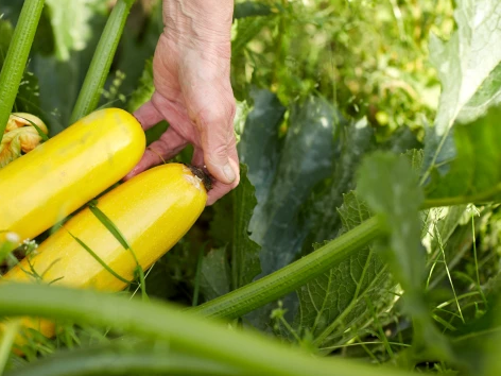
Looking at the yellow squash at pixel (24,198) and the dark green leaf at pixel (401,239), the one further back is the yellow squash.
